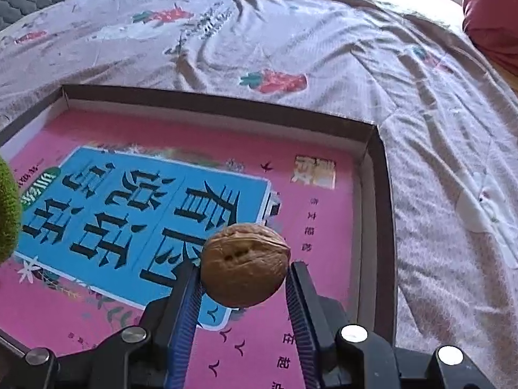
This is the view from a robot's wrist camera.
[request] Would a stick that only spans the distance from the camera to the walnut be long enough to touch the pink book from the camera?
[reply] No.
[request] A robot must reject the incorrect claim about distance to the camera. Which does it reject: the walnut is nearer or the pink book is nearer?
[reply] The pink book is nearer.
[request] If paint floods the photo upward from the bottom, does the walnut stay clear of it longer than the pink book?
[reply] No.
